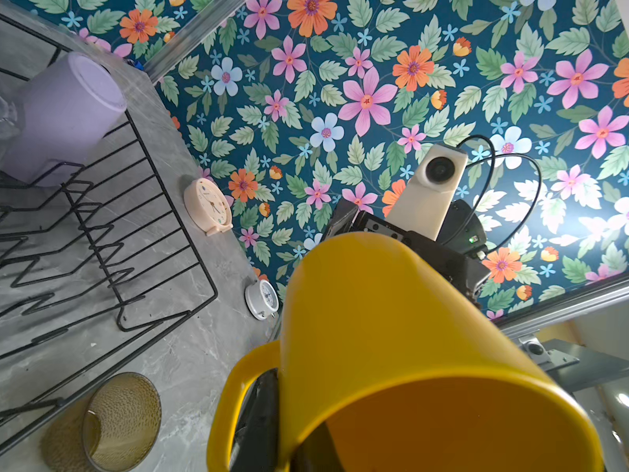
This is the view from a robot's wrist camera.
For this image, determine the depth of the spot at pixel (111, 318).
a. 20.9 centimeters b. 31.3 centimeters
b. 31.3 centimeters
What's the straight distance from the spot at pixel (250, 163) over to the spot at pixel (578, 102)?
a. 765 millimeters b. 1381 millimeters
a. 765 millimeters
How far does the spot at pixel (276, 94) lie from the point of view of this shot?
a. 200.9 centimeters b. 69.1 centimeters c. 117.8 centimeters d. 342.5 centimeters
b. 69.1 centimeters
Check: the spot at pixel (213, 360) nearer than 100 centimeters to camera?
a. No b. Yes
b. Yes
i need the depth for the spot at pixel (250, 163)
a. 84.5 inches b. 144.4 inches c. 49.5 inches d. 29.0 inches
d. 29.0 inches
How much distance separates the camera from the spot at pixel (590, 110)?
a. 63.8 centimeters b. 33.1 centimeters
a. 63.8 centimeters
